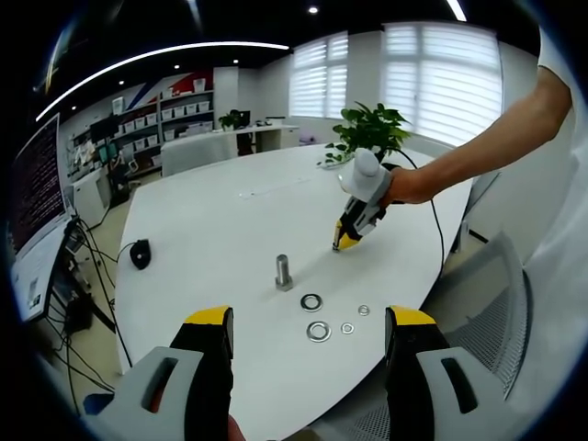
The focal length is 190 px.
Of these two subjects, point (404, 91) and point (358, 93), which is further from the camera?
point (358, 93)

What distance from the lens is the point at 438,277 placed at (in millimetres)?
349

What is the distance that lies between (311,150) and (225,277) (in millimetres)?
1166

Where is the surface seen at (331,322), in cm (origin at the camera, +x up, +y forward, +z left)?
(-14.7, 26.9, -4.0)

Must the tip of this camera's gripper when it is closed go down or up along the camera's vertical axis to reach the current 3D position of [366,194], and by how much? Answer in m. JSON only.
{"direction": "up", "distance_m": 0.106}

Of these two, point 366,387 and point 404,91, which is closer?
point 366,387

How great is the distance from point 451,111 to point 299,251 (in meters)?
2.551

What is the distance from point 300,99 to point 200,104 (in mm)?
2294

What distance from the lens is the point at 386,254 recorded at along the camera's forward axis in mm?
400

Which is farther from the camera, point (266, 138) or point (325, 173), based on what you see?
point (266, 138)

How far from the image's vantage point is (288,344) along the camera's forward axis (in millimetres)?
236

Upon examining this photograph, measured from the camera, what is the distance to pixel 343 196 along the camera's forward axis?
0.651 metres

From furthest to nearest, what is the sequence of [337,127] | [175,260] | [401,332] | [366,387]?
[337,127], [175,260], [366,387], [401,332]

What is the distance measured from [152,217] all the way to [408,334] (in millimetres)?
720

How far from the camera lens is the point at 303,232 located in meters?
0.461

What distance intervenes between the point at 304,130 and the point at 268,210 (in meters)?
3.521

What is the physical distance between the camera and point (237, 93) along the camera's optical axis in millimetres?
3743

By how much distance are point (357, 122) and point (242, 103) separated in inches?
178.75

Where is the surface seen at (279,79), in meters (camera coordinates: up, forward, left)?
(3.429, 3.603, 0.588)

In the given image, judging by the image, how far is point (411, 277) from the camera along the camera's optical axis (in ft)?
1.120

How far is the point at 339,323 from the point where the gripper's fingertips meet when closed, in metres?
0.182

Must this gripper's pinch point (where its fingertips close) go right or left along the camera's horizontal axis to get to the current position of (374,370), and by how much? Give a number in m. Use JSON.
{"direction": "right", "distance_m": 0.093}

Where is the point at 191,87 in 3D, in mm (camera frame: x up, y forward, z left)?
(3165, 3060, 2603)

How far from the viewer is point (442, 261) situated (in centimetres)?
36.5

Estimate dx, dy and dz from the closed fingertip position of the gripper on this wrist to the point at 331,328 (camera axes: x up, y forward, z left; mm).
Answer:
(-95, 143, -36)

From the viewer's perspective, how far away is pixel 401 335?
0.073 m

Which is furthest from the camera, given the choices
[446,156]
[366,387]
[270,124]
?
[270,124]
